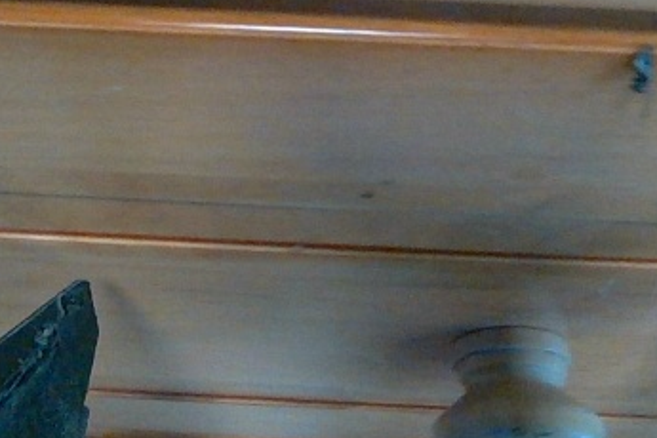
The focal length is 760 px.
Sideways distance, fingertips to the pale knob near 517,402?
Best guess: 1.9 centimeters right.
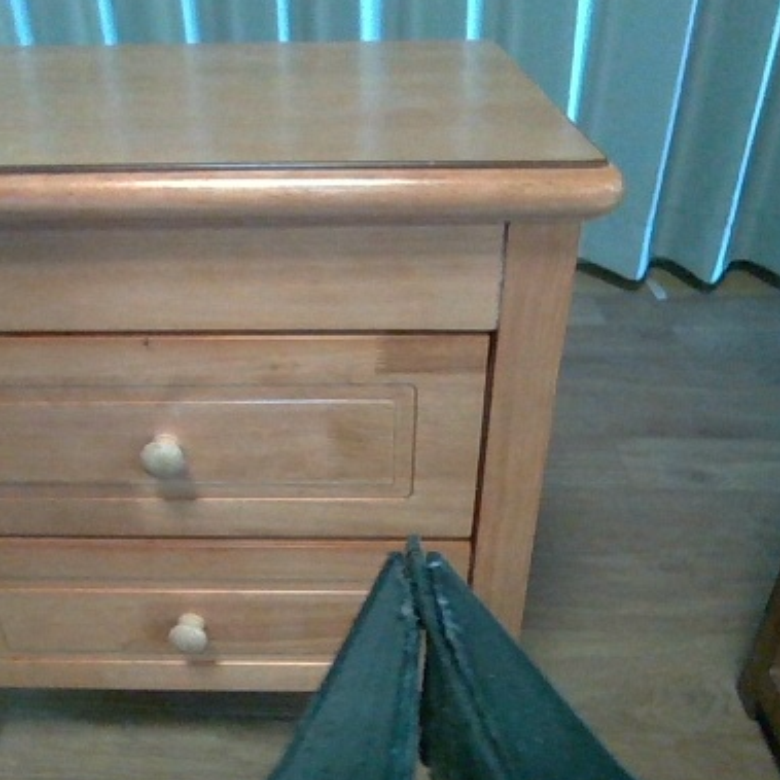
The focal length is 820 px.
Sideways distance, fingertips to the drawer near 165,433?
Best guess: 10.5 centimeters left.
